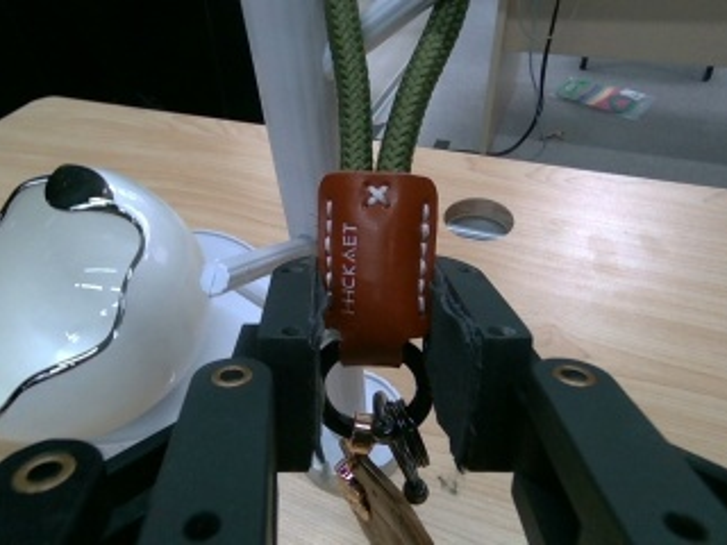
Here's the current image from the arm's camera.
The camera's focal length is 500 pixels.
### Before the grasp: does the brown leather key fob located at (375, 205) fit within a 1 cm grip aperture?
No

